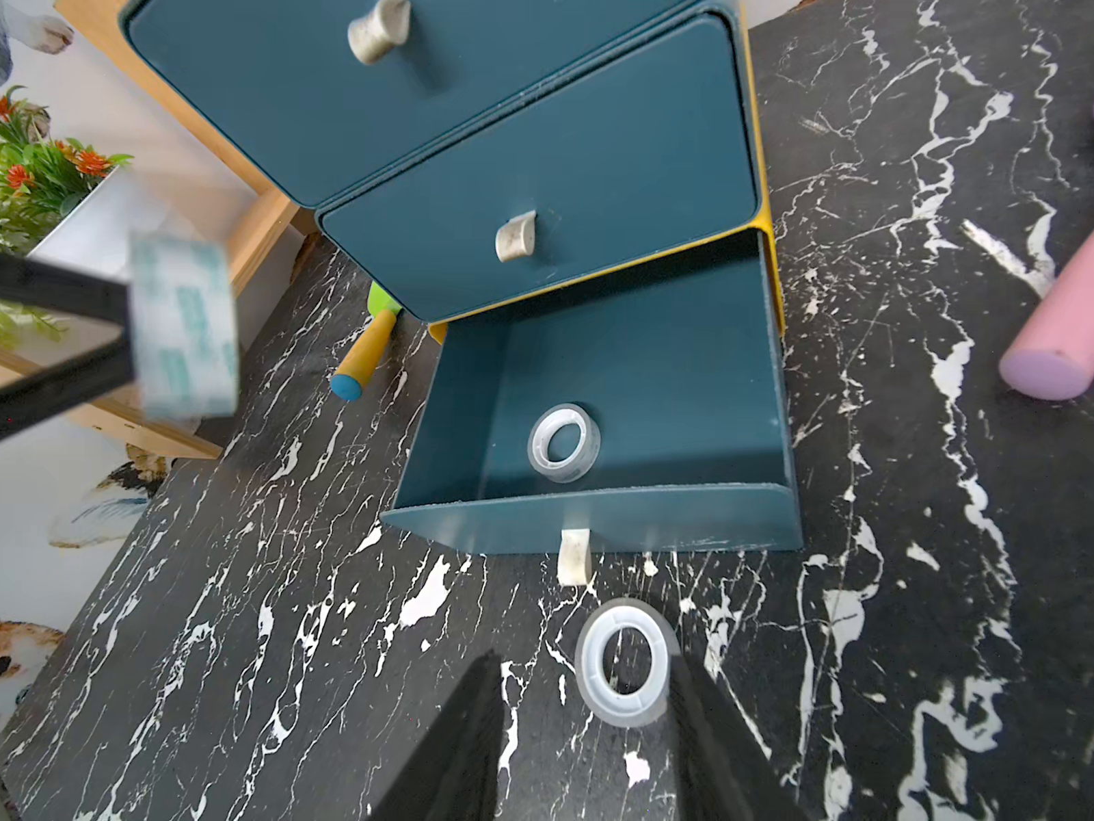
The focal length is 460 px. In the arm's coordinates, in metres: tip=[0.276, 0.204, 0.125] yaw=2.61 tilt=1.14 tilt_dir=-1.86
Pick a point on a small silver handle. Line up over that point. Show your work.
Small silver handle: pixel (380, 29)
Spot straight below the gripper: (720, 721)
Offset right in the picture ≈ -0.025 m
Offset up in the picture ≈ 0.142 m
Picture right, in the arm's axes = (cos(yaw), sin(yaw)) = (cos(2.61), sin(2.61)) = (-0.862, 0.507)
Picture up, in the arm's axes = (-sin(yaw), cos(yaw)) = (-0.507, -0.862)
Move = offset right × picture right + offset up × picture up = -0.025 × (-0.862, 0.507) + 0.142 × (-0.507, -0.862) = (-0.050, -0.135) m
New position = tip + move = (0.276, 0.204) + (-0.050, -0.135) = (0.226, 0.069) m
Length of the move = √((-0.050)² + (-0.135)²) = 0.144 m
Already lined up (within 0.02 m)? 0.144 ≥ 0.02, so no
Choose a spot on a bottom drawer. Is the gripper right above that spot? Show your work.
Bottom drawer: pixel (654, 343)
Spot straight below the gripper: (720, 721)
Offset right in the picture ≈ -0.009 m
Offset up in the picture ≈ 0.181 m
Picture right, in the arm's axes = (cos(yaw), sin(yaw)) = (cos(2.61), sin(2.61)) = (-0.862, 0.507)
Picture up, in the arm's axes = (-sin(yaw), cos(yaw)) = (-0.507, -0.862)
Move = offset right × picture right + offset up × picture up = -0.009 × (-0.862, 0.507) + 0.181 × (-0.507, -0.862) = (-0.084, -0.161) m
New position = tip + move = (0.276, 0.204) + (-0.084, -0.161) = (0.192, 0.043) m
Length of the move = √((-0.084)² + (-0.161)²) = 0.182 m
Lined up (within 0.02 m)? 0.182 ≥ 0.02, so no
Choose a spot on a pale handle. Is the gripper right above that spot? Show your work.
Pale handle: pixel (1054, 357)
Spot straight below the gripper: (720, 721)
Offset right in the picture ≈ 0.140 m
Offset up in the picture ≈ 0.099 m
Picture right, in the arm's axes = (cos(yaw), sin(yaw)) = (cos(2.61), sin(2.61)) = (-0.862, 0.507)
Picture up, in the arm's axes = (-sin(yaw), cos(yaw)) = (-0.507, -0.862)
Move = offset right × picture right + offset up × picture up = 0.140 × (-0.862, 0.507) + 0.099 × (-0.507, -0.862) = (-0.171, -0.014) m
New position = tip + move = (0.276, 0.204) + (-0.171, -0.014) = (0.105, 0.190) m
Length of the move = √((-0.171)² + (-0.014)²) = 0.172 m
Lined up (within 0.02 m)? 0.172 ≥ 0.02, so no
